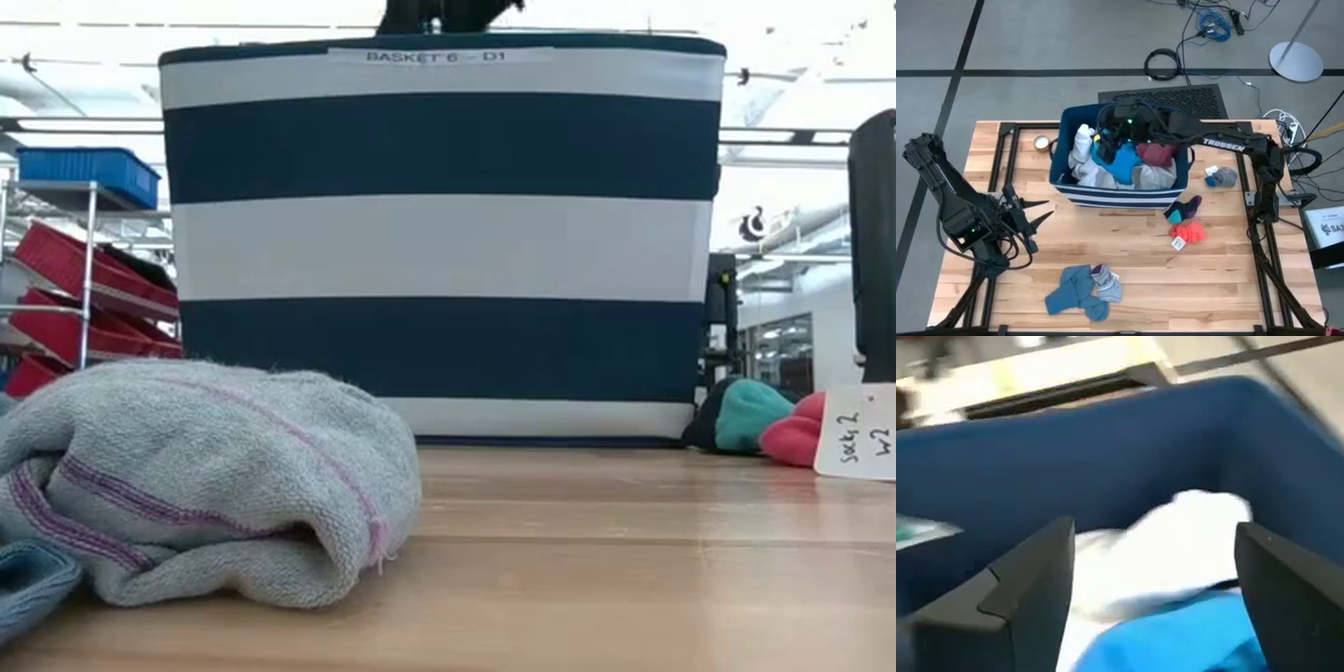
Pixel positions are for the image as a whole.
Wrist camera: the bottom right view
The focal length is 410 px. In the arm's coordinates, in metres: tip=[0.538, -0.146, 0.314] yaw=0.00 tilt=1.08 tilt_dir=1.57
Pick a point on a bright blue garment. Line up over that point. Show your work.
Bright blue garment: pixel (1187, 641)
Going straight down, the gripper lands at: (1140, 649)
Offset right in the image ≈ 0.021 m
Offset up in the image ≈ 0.005 m
Image right, in the arm's axes = (cos(yaw), sin(yaw)) = (cos(0.00), sin(0.00)) = (1.000, 0.000)
Image up, in the arm's axes = (-sin(yaw), cos(yaw)) = (0.000, 1.000)
Move = offset right × image right + offset up × image up = 0.021 × (1.000, 0.000) + 0.005 × (0.000, 1.000) = (0.021, 0.005) m
Target = tip + move = (0.538, -0.146) + (0.021, 0.005) = (0.559, -0.141) m
Distance to move = √(0.021² + 0.005²) = 0.022 m
Lined up before moving (within 0.02 m)? 0.022 ≥ 0.02, so no
